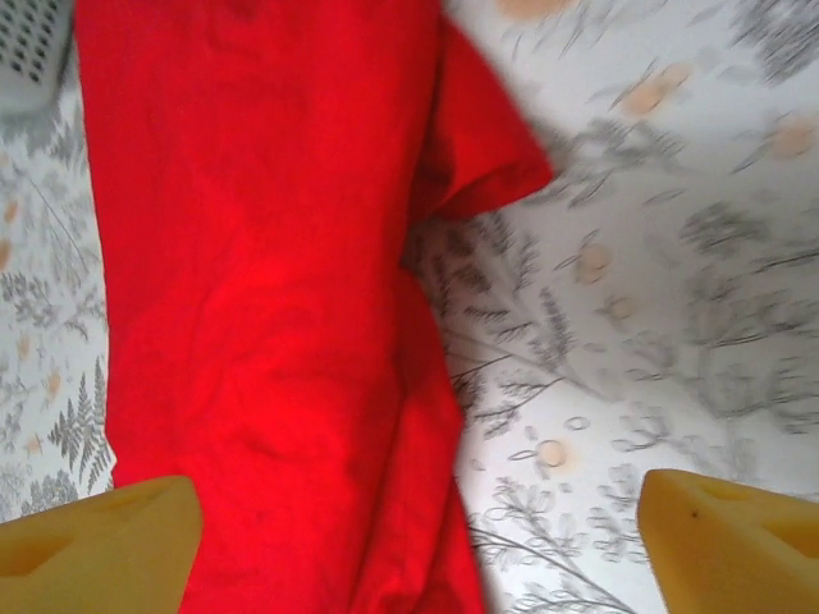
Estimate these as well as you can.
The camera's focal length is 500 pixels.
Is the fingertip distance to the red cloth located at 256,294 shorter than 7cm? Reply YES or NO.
NO
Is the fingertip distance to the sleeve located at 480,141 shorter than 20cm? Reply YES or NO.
YES
